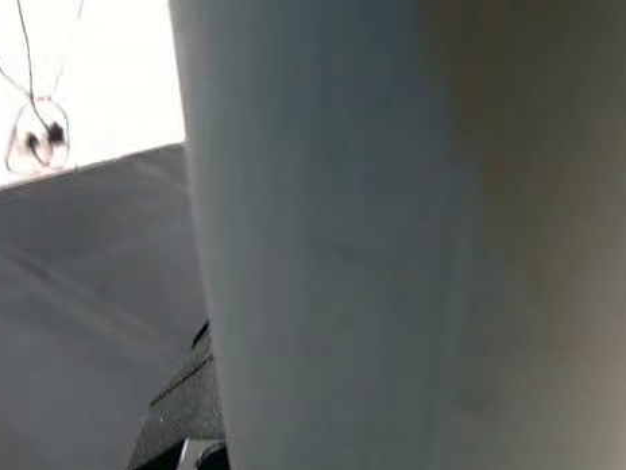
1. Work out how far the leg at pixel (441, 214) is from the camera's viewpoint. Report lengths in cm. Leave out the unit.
4.4
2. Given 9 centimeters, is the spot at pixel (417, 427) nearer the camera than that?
yep
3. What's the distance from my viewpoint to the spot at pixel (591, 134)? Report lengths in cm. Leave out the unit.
4.1
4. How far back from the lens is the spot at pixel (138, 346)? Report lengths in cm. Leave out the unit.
38.4
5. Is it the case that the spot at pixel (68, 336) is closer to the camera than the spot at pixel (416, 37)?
nope
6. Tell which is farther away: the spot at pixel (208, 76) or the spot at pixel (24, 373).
spot at pixel (24, 373)
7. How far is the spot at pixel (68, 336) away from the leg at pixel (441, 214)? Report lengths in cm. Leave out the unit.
38.8
